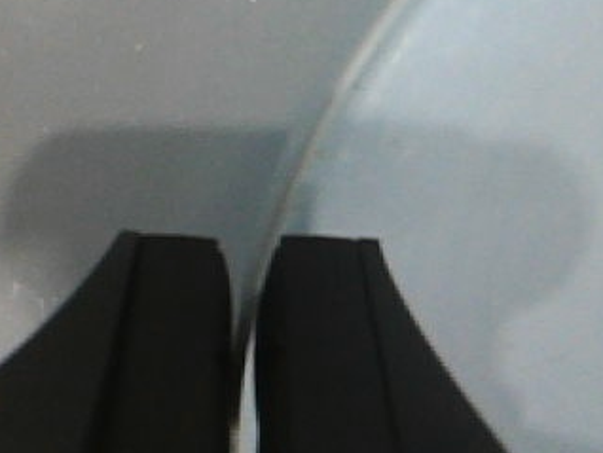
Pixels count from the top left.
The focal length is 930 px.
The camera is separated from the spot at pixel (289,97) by 140 millimeters.
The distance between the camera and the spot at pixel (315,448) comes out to 80 millimeters.
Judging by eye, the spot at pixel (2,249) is 137 millimeters from the camera.
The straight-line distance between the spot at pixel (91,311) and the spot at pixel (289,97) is 56 millimeters.
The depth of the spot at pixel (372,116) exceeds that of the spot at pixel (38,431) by 55 millimeters.
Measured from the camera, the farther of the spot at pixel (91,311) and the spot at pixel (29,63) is the spot at pixel (29,63).
